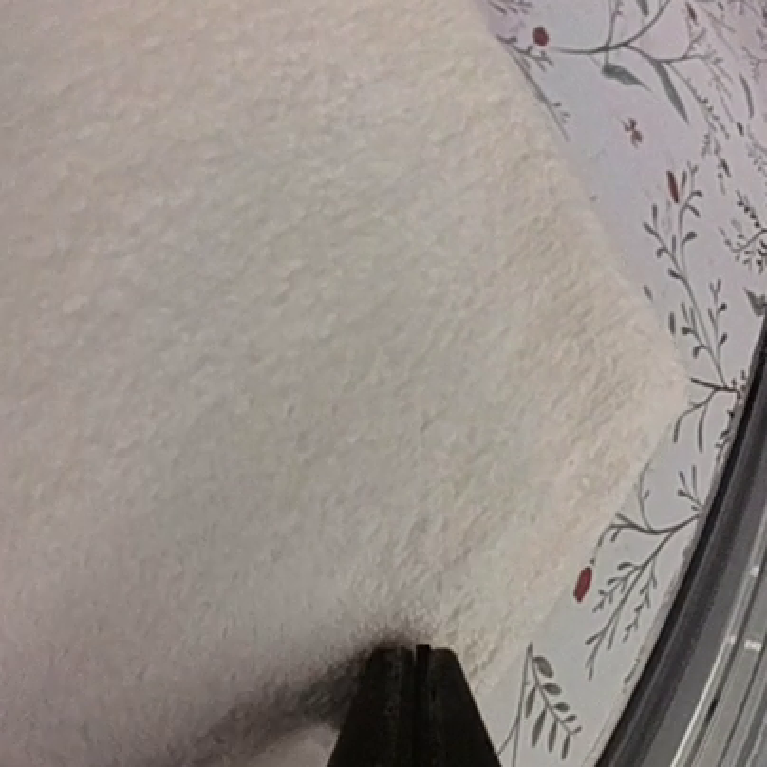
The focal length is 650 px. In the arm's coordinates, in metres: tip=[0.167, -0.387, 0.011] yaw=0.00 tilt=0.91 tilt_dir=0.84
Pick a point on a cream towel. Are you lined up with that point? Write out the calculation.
Cream towel: at (238, 357)
Going straight down, the gripper lands at: (413, 675)
Gap right in the picture ~ -0.031 m
Gap up in the picture ~ 0.047 m
Picture right, in the arm's axes = (cos(yaw), sin(yaw)) = (cos(0.00), sin(0.00)) = (1.000, 0.000)
Picture up, in the arm's axes = (-sin(yaw), cos(yaw)) = (0.000, 1.000)
Move = gap right * picture right + gap up * picture up = -0.031 * (1.000, 0.000) + 0.047 * (0.000, 1.000) = (-0.031, 0.047) m
New position = tip + move = (0.167, -0.387) + (-0.031, 0.047) = (0.136, -0.340) m
Length of the move = sqrt((-0.031)**2 + 0.047**2) = 0.056 m
Lined up (within 0.02 m)? 0.056 >= 0.02, so no
